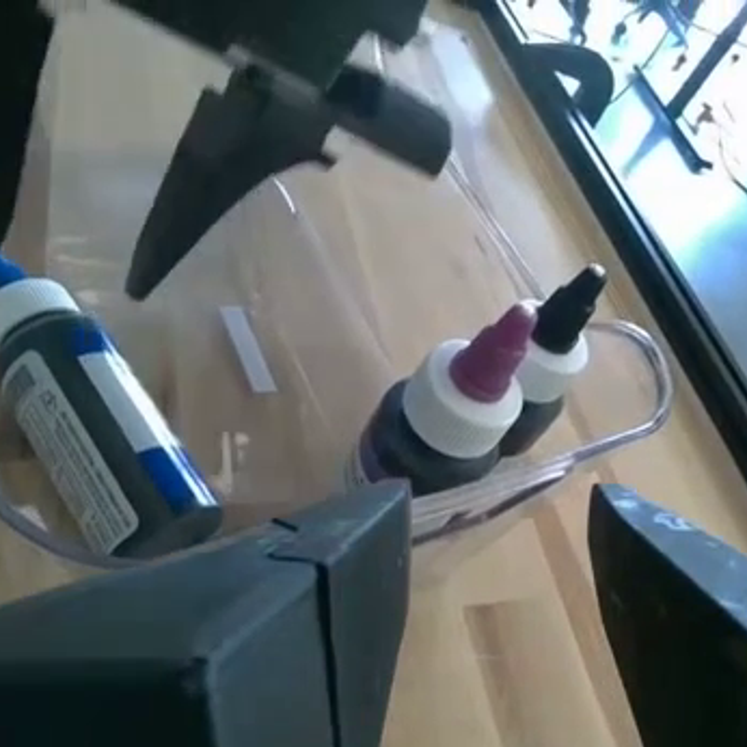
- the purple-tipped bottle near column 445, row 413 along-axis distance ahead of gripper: 58 millimetres
